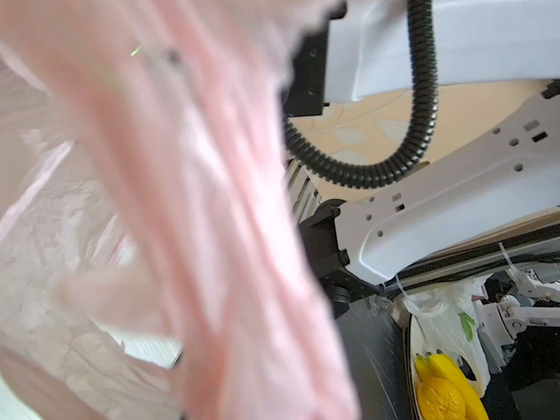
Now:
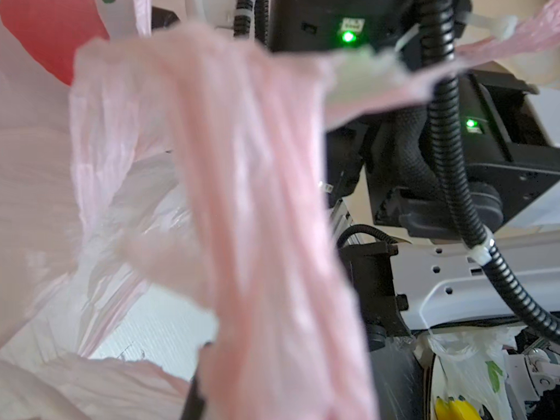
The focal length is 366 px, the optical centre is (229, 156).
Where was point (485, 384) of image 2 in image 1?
[459, 335]
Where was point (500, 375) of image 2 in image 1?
[472, 324]
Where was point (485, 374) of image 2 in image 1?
[459, 325]
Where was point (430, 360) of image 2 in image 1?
[407, 320]
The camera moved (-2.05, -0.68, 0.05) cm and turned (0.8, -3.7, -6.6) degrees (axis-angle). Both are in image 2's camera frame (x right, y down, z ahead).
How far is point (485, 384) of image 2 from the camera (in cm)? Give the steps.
In image 1: (459, 335)
Lens distortion: small, but non-square pixels can throw off triangulation
Estimated depth ≈ 62.7 cm
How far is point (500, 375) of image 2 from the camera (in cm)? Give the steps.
In image 1: (472, 324)
Lens distortion: small, but non-square pixels can throw off triangulation
Estimated depth ≈ 63.2 cm
